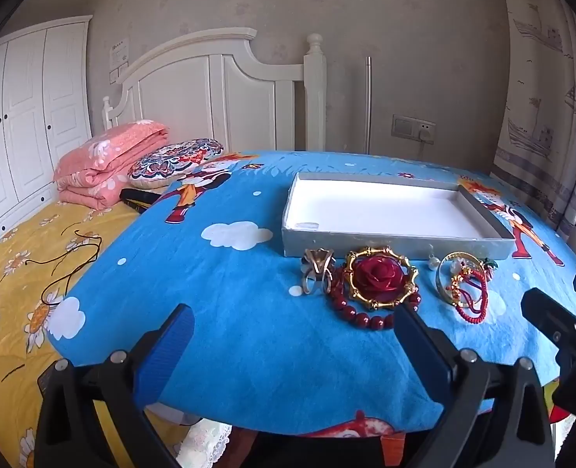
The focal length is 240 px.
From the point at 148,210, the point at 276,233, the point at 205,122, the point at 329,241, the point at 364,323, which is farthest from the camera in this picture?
the point at 205,122

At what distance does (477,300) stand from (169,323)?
251mm

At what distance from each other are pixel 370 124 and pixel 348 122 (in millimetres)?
123

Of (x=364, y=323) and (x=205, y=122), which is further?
(x=205, y=122)

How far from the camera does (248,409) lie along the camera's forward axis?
12.0cm

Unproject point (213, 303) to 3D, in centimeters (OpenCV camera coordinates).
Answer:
(-6.5, 6.0, 19.6)

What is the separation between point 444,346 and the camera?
65mm

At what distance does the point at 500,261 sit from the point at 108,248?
0.530 m

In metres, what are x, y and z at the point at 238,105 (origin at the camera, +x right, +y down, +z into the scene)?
(-0.216, -0.560, 0.928)

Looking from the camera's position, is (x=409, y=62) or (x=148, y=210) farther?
(x=409, y=62)

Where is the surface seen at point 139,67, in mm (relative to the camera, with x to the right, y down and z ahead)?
(-869, -969, 944)

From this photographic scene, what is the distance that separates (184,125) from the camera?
106.6 cm

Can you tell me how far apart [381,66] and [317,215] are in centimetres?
78.3

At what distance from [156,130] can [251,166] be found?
0.897 meters

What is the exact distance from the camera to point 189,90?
0.954 metres

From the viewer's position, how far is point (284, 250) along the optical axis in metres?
0.243

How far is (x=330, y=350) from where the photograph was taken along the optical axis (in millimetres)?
156

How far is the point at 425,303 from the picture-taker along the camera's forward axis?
183 mm

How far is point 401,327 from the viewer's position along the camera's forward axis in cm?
9.6

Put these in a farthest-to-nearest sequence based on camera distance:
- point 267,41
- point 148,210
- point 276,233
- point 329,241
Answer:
1. point 267,41
2. point 148,210
3. point 276,233
4. point 329,241

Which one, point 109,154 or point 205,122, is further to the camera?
point 205,122

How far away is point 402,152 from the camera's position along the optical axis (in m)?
0.841

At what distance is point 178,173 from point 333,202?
1.804ft
